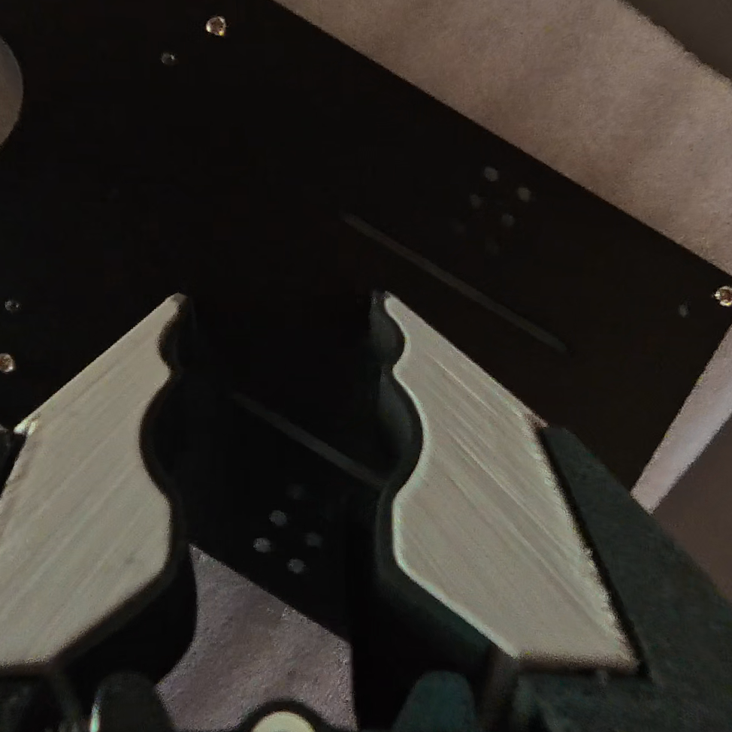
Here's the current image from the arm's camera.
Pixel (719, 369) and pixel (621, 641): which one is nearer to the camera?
pixel (621, 641)
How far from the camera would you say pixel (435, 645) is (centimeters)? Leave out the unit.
7.1
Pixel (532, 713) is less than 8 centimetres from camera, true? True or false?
True
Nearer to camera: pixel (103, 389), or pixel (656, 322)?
pixel (103, 389)
